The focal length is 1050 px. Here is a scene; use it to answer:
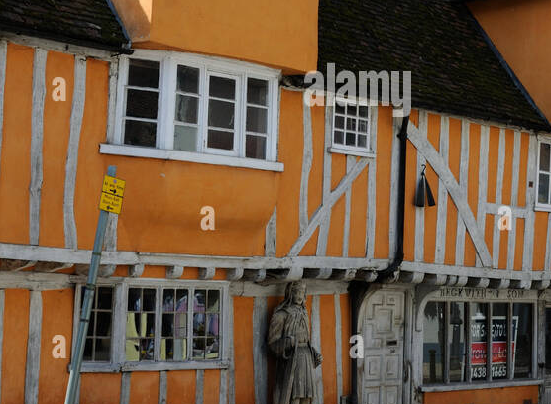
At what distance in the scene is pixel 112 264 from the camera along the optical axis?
12.5 m

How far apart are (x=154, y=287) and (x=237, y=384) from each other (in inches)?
75.5

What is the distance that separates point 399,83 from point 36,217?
20.4 ft

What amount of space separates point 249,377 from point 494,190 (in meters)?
5.57

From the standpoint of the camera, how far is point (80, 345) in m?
10.8

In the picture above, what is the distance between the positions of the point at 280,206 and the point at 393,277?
2384 mm

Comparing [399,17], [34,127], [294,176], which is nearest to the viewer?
[34,127]

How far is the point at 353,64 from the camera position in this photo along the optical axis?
50.3 ft

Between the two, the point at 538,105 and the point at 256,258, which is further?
the point at 538,105

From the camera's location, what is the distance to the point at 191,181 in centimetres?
1276

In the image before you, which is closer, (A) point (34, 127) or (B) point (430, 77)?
(A) point (34, 127)

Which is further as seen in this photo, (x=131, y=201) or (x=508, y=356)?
(x=508, y=356)

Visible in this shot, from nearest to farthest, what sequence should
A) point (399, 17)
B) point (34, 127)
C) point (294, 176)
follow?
point (34, 127) < point (294, 176) < point (399, 17)

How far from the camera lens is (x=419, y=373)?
1667 centimetres

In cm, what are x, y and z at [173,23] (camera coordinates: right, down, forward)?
(-120, -212, 1244)

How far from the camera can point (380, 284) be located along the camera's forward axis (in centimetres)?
1580

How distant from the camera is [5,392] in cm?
1203

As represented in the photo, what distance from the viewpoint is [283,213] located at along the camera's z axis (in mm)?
14392

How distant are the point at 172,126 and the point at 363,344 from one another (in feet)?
16.6

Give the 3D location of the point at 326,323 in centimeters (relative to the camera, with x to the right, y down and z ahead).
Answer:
(75, 177, 1548)

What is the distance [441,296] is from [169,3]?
7.31 metres

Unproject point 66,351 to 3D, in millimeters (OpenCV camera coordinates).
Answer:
(-2406, 1720, 12553)

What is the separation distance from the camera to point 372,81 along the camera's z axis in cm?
1548
